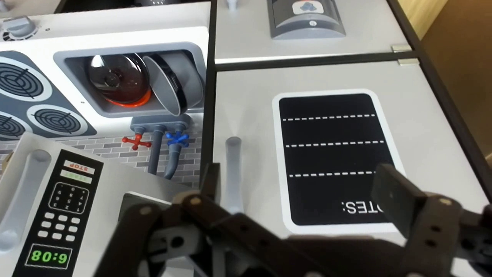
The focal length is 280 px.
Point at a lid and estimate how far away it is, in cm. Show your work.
Position in the image: (118, 76)
Opposite edges: (90, 80), (148, 77)
Apparent size = √((148 − 90)² + (80 − 77)²) = 58 px
True size ≈ 11.1 cm
Depth = focal length × true size ÷ apparent size = 280 × 11.1 ÷ 58 = 53.6 cm
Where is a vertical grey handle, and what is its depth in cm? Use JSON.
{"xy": [233, 205], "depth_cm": 26.7}
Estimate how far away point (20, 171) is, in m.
0.27
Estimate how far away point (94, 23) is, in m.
0.47
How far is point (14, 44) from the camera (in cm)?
45.7
